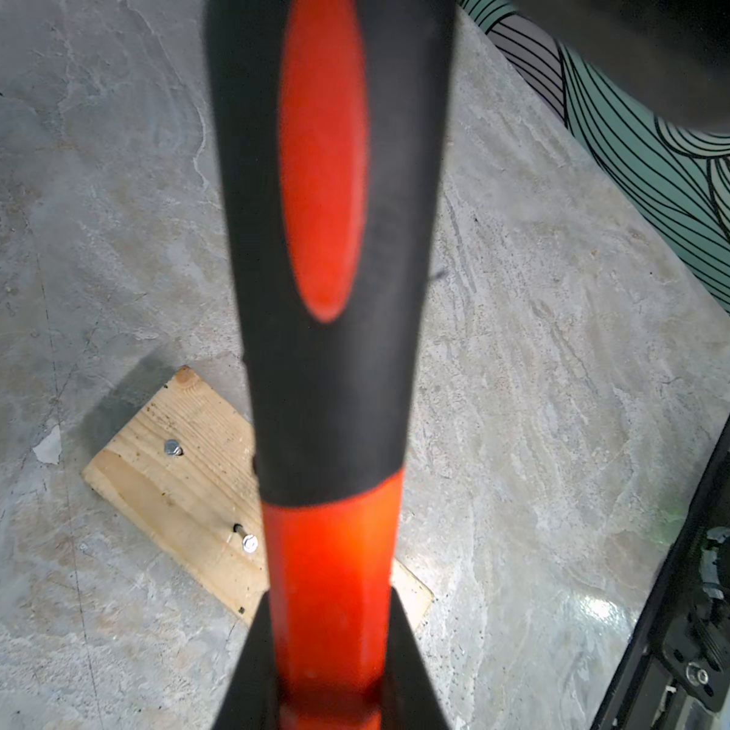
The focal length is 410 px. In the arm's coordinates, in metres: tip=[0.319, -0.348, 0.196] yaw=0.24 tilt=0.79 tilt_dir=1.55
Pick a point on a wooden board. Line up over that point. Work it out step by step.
Wooden board: at (189, 495)
Spot straight below the gripper: (264, 545)
Offset right in the picture: about -0.042 m
Offset up in the picture: about 0.026 m
Picture right, in the arm's axes = (cos(yaw), sin(yaw)) = (cos(0.24), sin(0.24)) = (0.971, 0.238)
Picture up, in the arm's axes = (-sin(yaw), cos(yaw)) = (-0.238, 0.971)
Move = offset right * picture right + offset up * picture up = -0.042 * (0.971, 0.238) + 0.026 * (-0.238, 0.971) = (-0.047, 0.015) m
Target = tip + move = (0.319, -0.348) + (-0.047, 0.015) = (0.272, -0.333) m
Distance to move = sqrt((-0.047)^2 + 0.015^2) = 0.049 m
Lined up before moving (within 0.02 m)? 0.049 >= 0.02, so no
